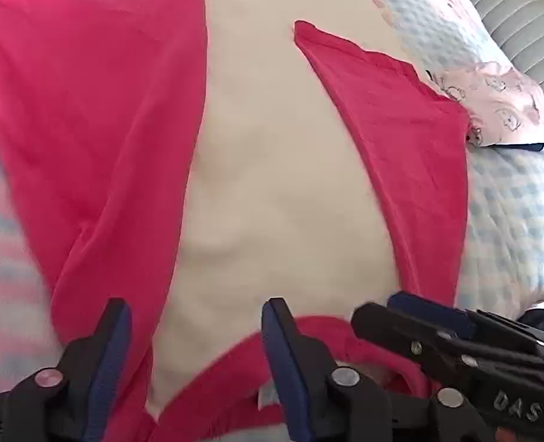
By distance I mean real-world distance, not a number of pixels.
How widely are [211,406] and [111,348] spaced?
0.07 meters

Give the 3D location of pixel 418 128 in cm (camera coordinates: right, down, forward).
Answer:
(14.3, -8.5, 32.4)

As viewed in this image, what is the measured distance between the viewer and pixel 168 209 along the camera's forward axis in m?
0.16

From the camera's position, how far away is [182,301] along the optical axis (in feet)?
0.50

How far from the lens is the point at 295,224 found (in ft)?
0.66

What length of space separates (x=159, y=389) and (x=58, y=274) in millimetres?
62

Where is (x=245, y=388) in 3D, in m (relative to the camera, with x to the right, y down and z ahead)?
(-0.009, 0.073, 0.149)

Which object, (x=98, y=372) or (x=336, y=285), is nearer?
(x=98, y=372)

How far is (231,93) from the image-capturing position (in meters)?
0.22

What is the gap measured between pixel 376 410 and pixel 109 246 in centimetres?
11.5

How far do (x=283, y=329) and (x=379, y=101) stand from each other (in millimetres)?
274

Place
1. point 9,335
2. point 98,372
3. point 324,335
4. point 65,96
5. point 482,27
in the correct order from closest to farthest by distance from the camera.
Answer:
1. point 98,372
2. point 9,335
3. point 65,96
4. point 324,335
5. point 482,27

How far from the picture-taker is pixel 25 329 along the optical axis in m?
0.11

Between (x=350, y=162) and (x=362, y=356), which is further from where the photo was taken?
(x=350, y=162)

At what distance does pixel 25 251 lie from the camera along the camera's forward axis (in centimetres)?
11.7

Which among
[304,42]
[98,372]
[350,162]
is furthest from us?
[304,42]

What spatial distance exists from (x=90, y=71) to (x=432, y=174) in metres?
0.27

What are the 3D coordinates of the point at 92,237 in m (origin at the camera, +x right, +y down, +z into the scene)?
(-0.070, 0.007, 0.133)

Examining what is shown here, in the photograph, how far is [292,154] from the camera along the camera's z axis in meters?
0.22

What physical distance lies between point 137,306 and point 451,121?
0.36 metres

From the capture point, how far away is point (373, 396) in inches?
2.90

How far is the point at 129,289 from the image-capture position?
0.14 meters

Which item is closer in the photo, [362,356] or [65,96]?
[65,96]
